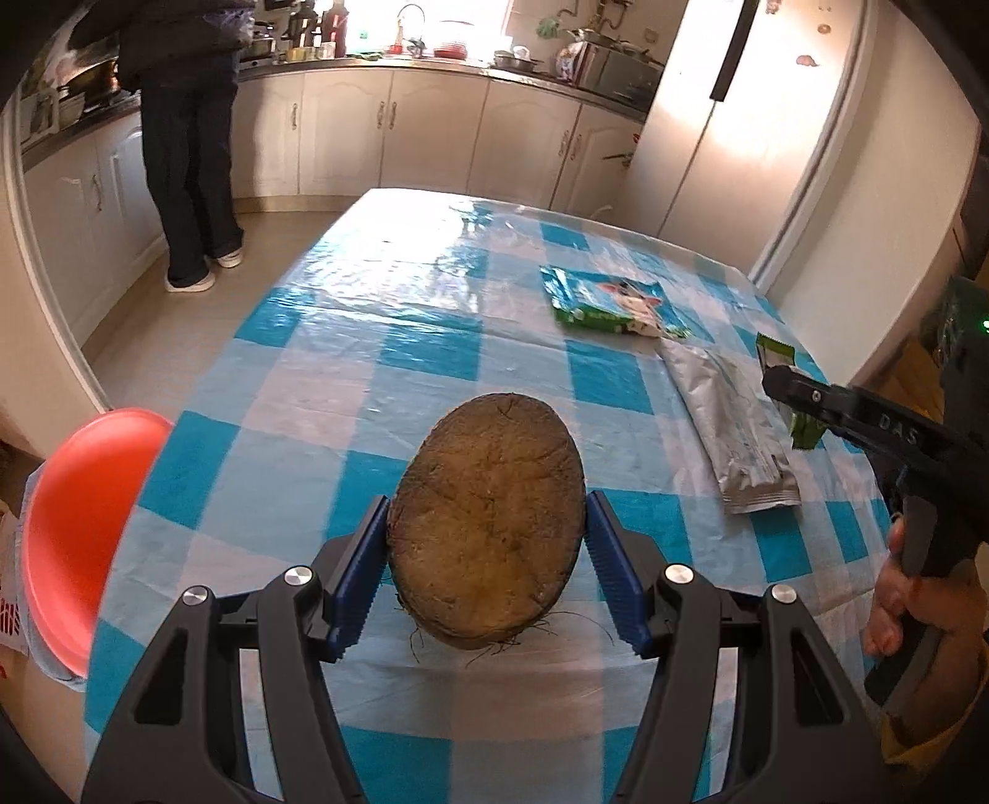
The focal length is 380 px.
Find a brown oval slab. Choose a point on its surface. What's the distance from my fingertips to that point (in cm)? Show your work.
Where the fingertips would meet: at (488, 502), depth ≈ 13.1 cm
Brown oval slab: at (486, 514), depth ≈ 11.1 cm
Forward = object depth − fingertip depth = 11.1 − 13.1 = -2.0 cm
Right of the fingertips ≈ -0.1 cm
Down from the fingertips ≈ -0.1 cm
Total distance = √(forward² + right² + down²) = √((-2.0)² + (-0.1)² + (-0.1)²) = 2.0 cm
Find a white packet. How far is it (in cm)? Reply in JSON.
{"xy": [750, 464], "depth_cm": 19.1}
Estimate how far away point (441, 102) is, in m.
1.22
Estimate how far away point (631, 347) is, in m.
0.27
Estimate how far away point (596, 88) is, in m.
1.24
